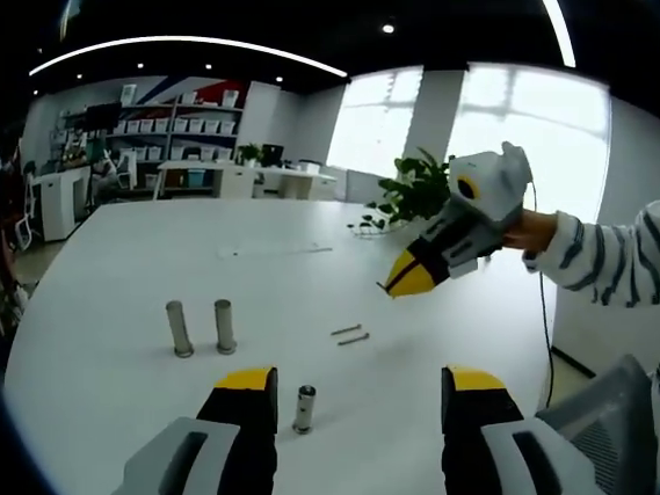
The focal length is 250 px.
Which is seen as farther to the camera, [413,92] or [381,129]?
[381,129]

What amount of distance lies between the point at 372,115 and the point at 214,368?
393.7 centimetres

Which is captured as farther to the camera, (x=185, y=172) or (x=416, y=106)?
(x=185, y=172)

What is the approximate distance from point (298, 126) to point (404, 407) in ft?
19.260

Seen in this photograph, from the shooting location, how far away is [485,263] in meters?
0.819

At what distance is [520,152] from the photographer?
0.155 m

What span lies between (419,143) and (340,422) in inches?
120.16

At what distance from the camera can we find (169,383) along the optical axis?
0.609ft

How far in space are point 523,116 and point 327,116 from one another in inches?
140.08

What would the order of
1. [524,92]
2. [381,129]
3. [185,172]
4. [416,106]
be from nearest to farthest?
[524,92] → [416,106] → [381,129] → [185,172]

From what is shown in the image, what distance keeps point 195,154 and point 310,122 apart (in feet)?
8.185

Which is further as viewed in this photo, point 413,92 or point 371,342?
point 413,92

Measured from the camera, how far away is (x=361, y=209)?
1.293 metres

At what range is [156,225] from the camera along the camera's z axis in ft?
1.858

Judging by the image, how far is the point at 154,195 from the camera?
2289 mm

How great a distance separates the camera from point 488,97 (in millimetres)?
1897

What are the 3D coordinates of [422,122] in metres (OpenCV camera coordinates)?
(1.096, -1.567, 2.591)

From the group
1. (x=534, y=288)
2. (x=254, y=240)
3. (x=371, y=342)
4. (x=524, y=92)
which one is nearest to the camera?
(x=371, y=342)

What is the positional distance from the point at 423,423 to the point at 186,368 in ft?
0.863

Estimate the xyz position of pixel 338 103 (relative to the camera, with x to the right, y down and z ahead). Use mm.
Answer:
(89, -2726, 4083)

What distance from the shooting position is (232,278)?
1.333 feet

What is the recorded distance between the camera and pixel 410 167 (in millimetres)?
838

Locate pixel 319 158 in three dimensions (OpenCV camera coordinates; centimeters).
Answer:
(-22.4, -171.8, 451.7)
